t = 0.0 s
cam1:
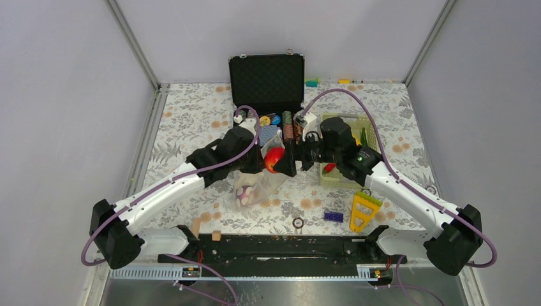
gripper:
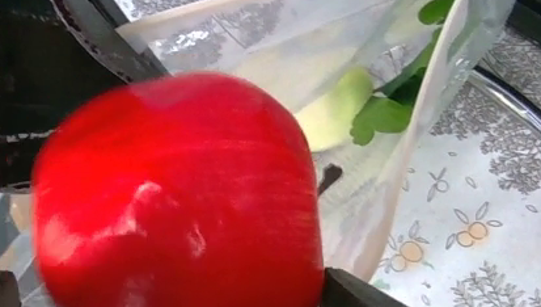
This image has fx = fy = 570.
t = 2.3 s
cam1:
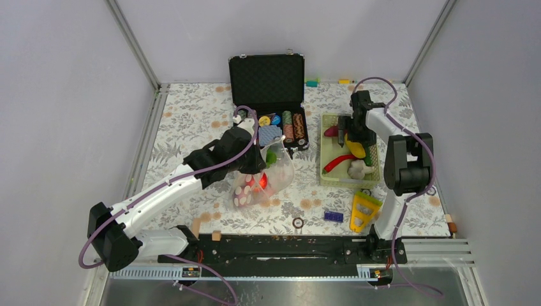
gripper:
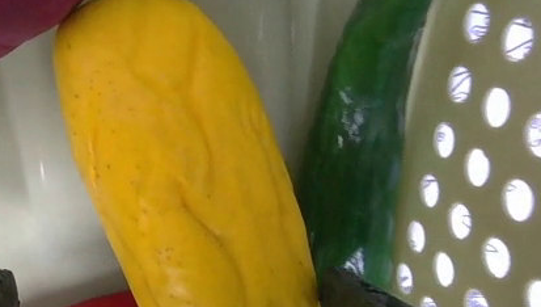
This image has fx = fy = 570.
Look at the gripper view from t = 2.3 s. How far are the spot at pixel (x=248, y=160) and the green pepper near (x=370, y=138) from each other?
44mm.
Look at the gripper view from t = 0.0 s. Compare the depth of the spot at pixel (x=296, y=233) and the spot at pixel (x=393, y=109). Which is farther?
The spot at pixel (x=393, y=109).
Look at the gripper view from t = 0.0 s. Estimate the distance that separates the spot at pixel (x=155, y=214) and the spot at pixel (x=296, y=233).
33mm.
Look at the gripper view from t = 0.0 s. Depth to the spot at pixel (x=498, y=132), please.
346mm.
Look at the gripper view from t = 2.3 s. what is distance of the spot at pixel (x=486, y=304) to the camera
139mm.
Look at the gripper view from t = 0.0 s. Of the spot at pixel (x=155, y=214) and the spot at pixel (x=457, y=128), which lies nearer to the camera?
The spot at pixel (x=155, y=214).
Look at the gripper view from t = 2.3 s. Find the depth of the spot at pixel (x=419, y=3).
146mm.
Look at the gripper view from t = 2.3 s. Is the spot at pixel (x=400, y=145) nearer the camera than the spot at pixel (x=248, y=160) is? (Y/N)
N.
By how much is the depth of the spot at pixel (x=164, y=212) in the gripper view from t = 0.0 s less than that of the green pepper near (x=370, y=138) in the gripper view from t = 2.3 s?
41mm.
